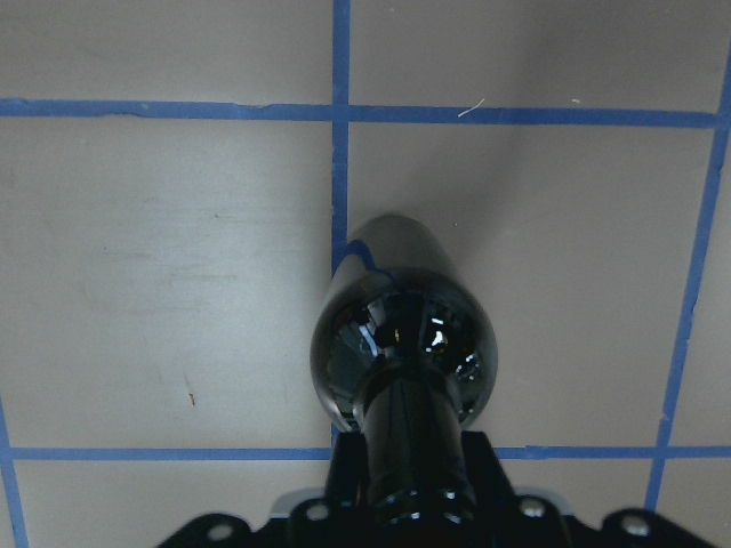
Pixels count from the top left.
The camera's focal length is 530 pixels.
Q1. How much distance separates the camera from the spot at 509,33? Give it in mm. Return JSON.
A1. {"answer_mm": 313}

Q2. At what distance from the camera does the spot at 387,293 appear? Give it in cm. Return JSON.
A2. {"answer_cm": 19}

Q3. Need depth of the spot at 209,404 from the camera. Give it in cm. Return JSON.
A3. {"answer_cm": 37}

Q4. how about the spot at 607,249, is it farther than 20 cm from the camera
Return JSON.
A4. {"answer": true}

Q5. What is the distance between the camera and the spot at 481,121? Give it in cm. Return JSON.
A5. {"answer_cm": 33}

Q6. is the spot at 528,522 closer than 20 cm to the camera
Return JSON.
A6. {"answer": true}

